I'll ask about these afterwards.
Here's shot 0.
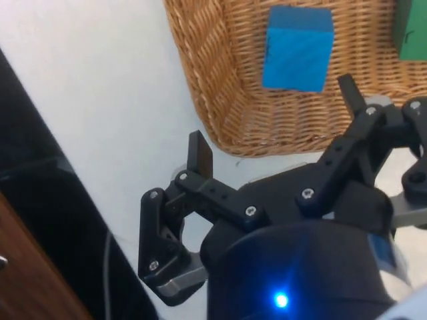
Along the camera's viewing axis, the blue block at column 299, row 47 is 30.4 centimetres out.
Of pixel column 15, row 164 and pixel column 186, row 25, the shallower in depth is pixel column 186, row 25.
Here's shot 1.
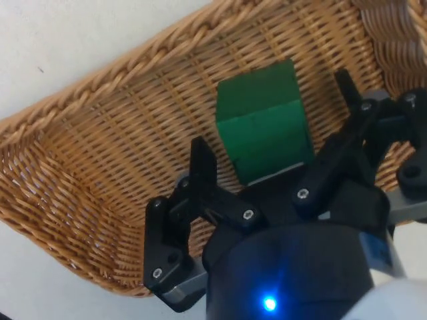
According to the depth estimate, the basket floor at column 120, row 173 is 32.2 centimetres from the camera.
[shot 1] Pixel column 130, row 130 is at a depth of 29.8 centimetres.
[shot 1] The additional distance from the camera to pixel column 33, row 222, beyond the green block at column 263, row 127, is 7.1 centimetres.
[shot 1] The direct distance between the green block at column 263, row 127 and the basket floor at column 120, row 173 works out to 14.3 centimetres.
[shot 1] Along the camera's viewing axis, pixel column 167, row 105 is 28.3 centimetres out.
